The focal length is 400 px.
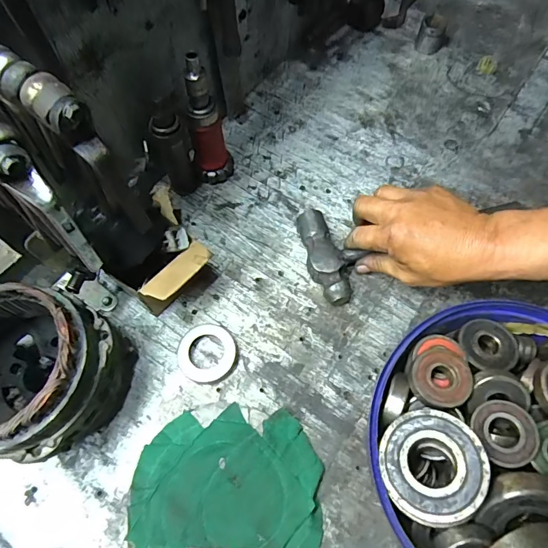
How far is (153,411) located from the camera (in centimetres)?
39.2

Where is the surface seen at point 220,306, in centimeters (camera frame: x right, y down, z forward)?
(-5.8, 3.5, 43.6)

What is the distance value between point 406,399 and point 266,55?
473 millimetres

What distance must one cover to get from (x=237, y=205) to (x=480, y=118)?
348mm

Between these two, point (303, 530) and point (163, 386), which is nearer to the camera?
point (303, 530)

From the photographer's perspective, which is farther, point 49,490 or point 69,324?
point 49,490

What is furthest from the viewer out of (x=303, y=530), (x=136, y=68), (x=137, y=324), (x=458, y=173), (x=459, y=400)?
(x=458, y=173)

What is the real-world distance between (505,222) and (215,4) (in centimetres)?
33.6

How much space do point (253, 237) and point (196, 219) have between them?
72 millimetres

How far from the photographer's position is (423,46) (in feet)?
1.936

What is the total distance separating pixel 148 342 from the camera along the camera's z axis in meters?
0.422

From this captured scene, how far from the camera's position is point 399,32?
0.618 metres

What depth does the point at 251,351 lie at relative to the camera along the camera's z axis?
1.364 feet

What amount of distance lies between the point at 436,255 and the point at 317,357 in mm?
151

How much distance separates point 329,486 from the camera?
0.363 metres

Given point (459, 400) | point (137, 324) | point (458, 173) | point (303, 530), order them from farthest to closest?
point (458, 173), point (137, 324), point (303, 530), point (459, 400)

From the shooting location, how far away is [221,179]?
1.644 ft

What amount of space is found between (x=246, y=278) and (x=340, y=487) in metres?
0.225

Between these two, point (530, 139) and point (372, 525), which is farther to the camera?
point (530, 139)

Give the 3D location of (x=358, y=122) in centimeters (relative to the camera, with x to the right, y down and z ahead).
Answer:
(11.3, -20.4, 54.3)

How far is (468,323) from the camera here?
14.20 inches

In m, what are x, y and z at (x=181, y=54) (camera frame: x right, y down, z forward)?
(-0.096, -0.227, 0.418)

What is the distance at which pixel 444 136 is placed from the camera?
53.6 centimetres
